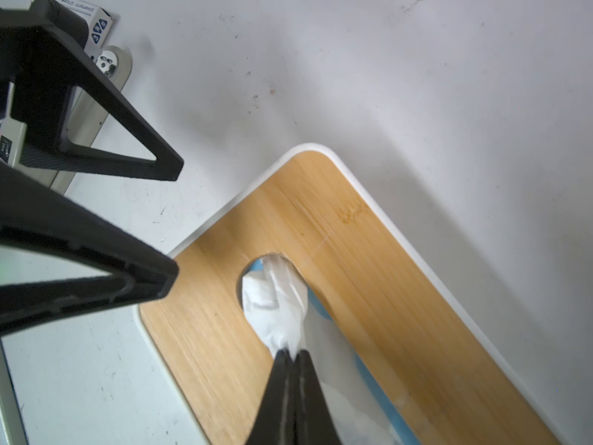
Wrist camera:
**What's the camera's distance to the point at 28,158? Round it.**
Approximately 5 in

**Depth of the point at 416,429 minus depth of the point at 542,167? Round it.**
Approximately -3 in

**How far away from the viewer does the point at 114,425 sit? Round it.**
Approximately 7 in

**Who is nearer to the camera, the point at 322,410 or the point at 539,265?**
The point at 322,410

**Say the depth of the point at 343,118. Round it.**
Approximately 8 in

